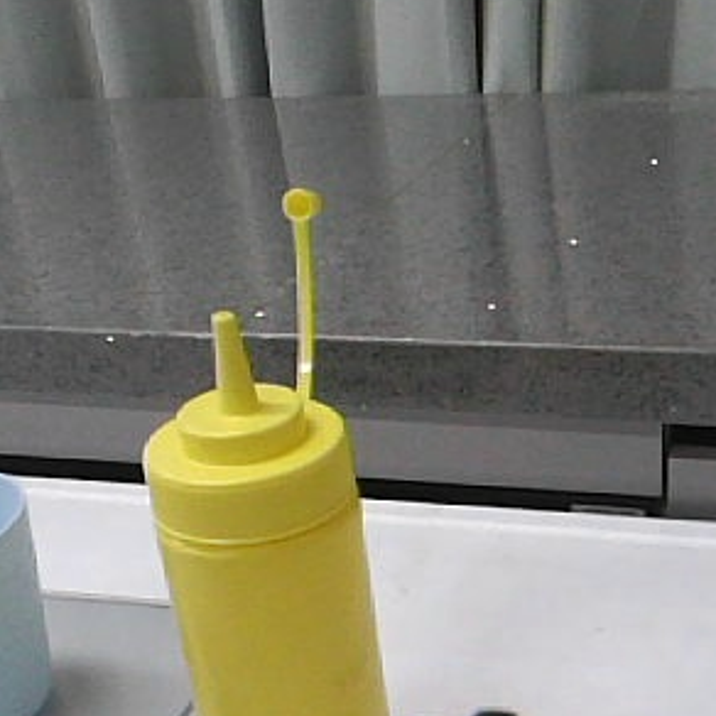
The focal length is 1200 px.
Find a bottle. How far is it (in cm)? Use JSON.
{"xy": [253, 496], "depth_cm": 34.1}
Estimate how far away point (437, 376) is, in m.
0.612
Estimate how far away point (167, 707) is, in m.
0.457
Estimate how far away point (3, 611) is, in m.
0.419
